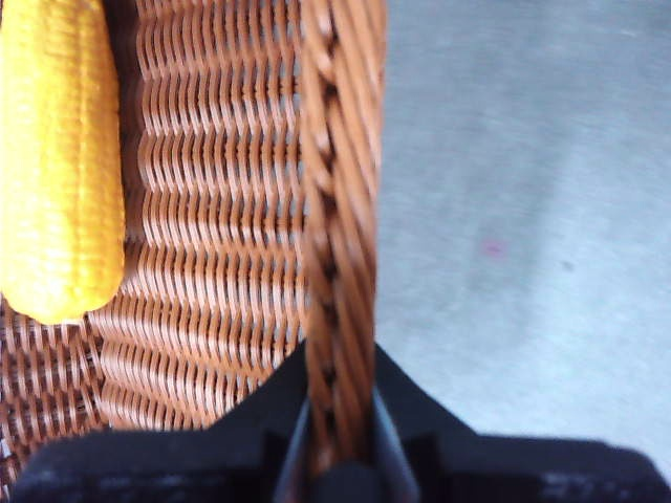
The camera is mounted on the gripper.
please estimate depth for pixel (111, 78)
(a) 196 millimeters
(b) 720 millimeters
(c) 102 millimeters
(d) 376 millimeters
(a) 196 millimeters
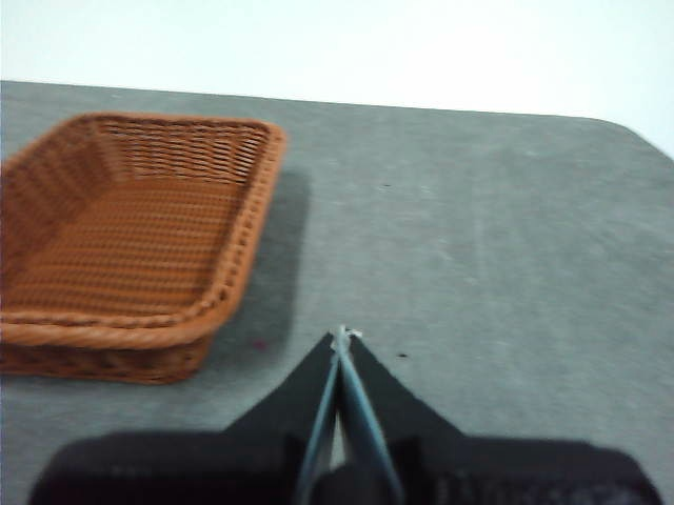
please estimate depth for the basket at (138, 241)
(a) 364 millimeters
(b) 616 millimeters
(a) 364 millimeters
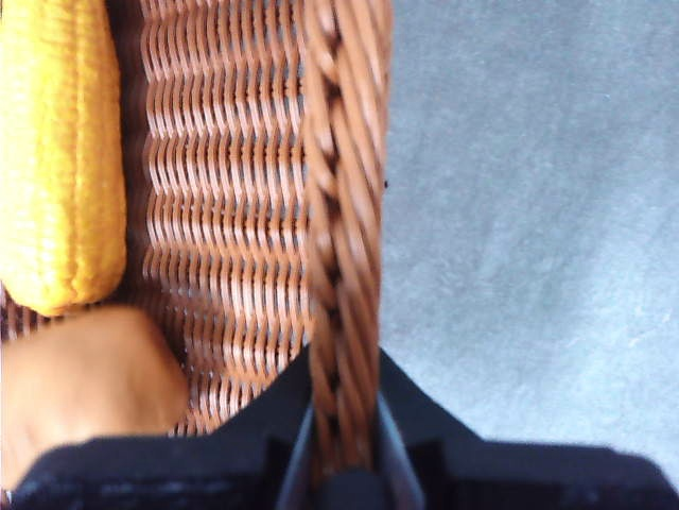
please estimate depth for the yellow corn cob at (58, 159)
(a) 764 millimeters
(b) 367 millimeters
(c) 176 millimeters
(c) 176 millimeters
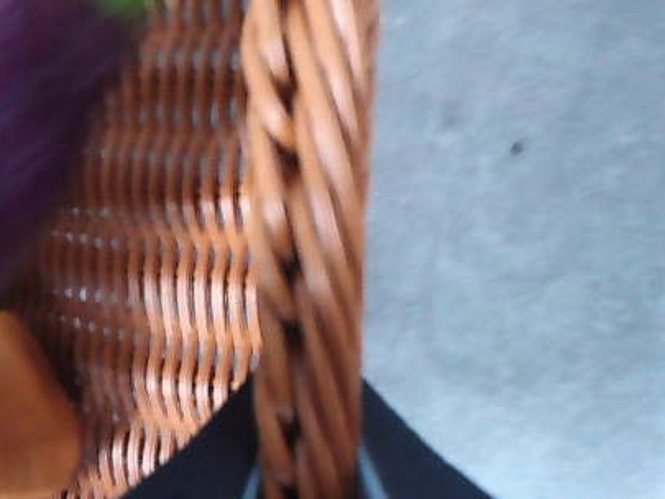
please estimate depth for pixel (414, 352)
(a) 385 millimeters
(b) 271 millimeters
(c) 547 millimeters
(b) 271 millimeters
